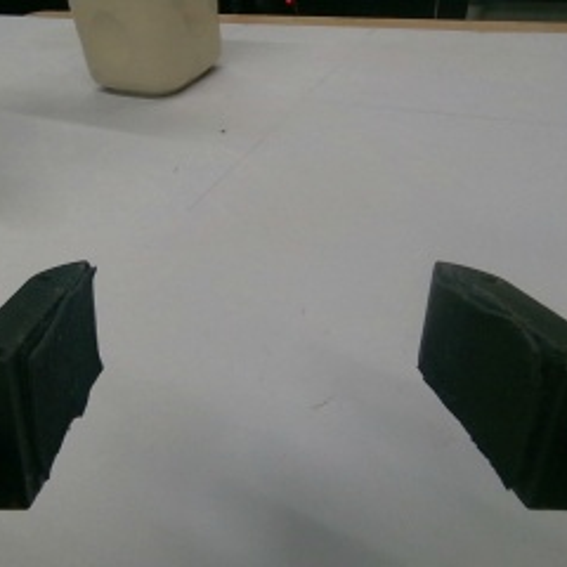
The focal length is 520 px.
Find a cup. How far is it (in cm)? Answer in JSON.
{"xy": [145, 43], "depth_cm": 32.2}
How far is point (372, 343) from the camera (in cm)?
16.8
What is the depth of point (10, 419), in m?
0.069
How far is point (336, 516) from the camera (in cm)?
12.8
